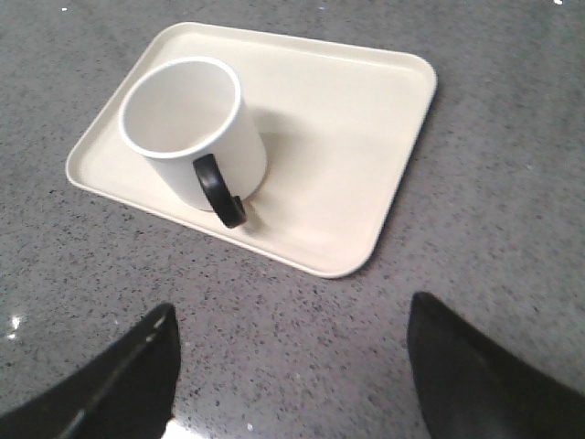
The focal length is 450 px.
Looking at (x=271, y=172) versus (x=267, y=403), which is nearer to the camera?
(x=267, y=403)

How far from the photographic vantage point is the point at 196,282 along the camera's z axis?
0.353m

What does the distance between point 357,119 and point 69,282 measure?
28.1 cm

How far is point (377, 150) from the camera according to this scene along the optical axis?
14.77 inches

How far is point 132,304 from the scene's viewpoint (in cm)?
35.5

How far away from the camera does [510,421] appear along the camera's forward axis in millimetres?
66

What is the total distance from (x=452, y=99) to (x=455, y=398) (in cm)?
34.4

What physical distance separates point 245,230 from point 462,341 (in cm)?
28.3

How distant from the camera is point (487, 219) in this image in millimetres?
327

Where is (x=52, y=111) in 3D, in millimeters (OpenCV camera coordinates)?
(-257, -106, 492)

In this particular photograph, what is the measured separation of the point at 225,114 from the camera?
0.392 m

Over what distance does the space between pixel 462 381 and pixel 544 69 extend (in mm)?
380

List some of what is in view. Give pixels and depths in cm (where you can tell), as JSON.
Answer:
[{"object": "plate", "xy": [347, 137], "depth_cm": 38.9}, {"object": "mug", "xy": [196, 137]}]

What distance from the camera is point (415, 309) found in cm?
10.9

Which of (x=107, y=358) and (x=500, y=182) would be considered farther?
(x=500, y=182)

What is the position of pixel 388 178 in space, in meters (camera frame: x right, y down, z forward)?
(0.078, -0.024, 0.359)

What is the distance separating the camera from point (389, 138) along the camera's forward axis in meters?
0.379

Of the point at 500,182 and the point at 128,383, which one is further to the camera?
the point at 500,182
